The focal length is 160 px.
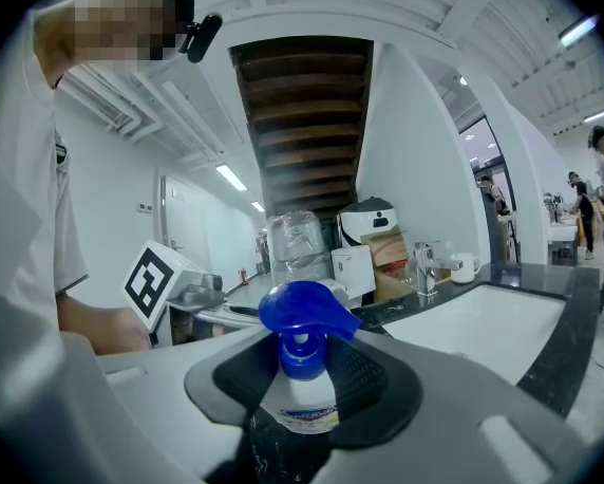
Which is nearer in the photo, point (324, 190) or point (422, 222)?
point (422, 222)

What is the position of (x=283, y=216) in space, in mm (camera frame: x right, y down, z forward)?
(-176, -246, 1493)

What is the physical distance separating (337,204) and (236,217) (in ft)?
9.373

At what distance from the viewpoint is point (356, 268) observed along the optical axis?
103.0 cm

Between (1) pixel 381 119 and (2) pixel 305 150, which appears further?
(2) pixel 305 150

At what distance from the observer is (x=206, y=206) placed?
2709mm

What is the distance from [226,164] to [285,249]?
193.7cm

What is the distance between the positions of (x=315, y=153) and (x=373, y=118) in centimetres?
78.8

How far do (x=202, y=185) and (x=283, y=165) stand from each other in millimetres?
1811

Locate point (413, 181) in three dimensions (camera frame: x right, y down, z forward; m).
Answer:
(0.940, -0.525, 1.139)

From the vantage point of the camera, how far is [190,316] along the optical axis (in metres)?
0.122

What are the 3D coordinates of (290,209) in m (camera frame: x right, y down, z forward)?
(-0.174, -0.502, 2.446)

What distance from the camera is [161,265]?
4.78 inches

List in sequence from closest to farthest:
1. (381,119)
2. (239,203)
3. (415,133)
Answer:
1. (415,133)
2. (381,119)
3. (239,203)

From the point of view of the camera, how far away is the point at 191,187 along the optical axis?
2.273 metres

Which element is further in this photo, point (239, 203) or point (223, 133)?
point (239, 203)

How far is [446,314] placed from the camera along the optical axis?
0.296 metres

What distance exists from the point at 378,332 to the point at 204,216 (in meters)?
3.061

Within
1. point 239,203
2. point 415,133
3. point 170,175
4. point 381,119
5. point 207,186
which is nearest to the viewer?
point 415,133

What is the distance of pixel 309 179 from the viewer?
2049 millimetres

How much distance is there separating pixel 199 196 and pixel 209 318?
10.004 ft

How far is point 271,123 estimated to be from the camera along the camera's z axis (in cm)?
144.8

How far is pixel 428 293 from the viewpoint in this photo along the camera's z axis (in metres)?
0.402
